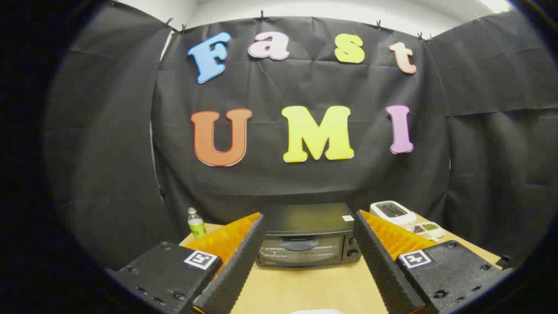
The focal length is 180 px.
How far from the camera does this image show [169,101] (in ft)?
2.72

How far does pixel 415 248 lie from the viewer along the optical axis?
0.07 metres

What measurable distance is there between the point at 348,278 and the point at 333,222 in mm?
224

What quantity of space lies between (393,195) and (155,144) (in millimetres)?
1309

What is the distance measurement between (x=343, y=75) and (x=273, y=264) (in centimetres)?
104.3

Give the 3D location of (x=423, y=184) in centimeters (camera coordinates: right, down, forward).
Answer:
(82.8, 19.9, 80.9)

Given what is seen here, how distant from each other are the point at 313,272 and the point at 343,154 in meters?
0.62

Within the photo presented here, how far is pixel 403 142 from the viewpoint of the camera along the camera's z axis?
80.9cm

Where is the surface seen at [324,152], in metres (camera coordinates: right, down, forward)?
(0.214, -0.024, 0.845)

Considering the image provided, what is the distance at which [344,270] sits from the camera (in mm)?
442

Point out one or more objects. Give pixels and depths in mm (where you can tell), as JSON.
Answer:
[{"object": "toaster oven", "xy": [308, 236], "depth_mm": 431}, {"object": "small dish", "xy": [429, 229], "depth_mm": 498}, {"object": "tabletop", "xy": [311, 289]}, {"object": "green bottle", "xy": [195, 223], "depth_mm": 566}]

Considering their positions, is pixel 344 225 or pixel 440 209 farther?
pixel 440 209

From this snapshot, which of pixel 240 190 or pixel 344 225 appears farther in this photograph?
pixel 240 190

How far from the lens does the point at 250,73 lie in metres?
0.86

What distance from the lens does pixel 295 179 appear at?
0.83m

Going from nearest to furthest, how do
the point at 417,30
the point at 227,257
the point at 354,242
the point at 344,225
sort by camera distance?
the point at 227,257
the point at 354,242
the point at 344,225
the point at 417,30

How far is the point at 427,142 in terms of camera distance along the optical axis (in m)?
0.81

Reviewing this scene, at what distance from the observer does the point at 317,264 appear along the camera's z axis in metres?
0.46
